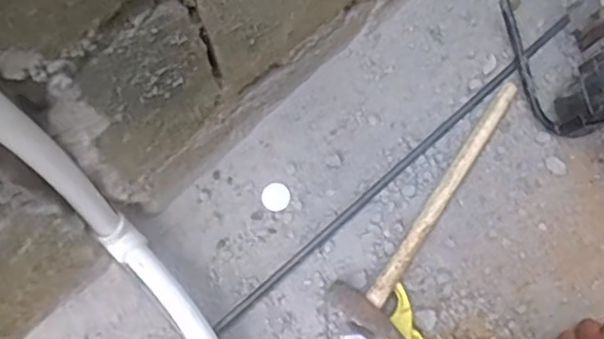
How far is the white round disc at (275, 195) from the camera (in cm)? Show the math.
Edge pixels: (261, 197), (291, 197)
True span ≈ 3.4 cm
Apparent span = 291 - 261 = 30 px
Focal length ≈ 650 px
Distance = focal length × true span / apparent span = 650 × 3.4 / 30 = 73.7 cm
